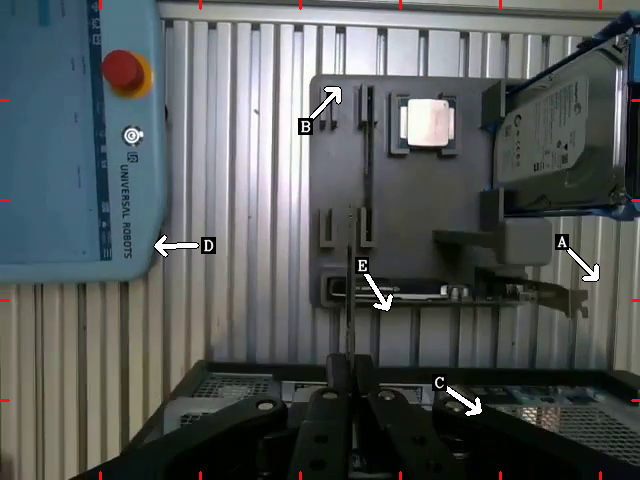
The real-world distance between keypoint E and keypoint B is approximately 21.2 centimetres.
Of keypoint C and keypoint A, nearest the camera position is keypoint C.
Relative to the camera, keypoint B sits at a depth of 36.2 centimetres.
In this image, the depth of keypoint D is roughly 37.0 centimetres.
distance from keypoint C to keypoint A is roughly 37.7 centimetres
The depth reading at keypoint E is 38.2 centimetres.
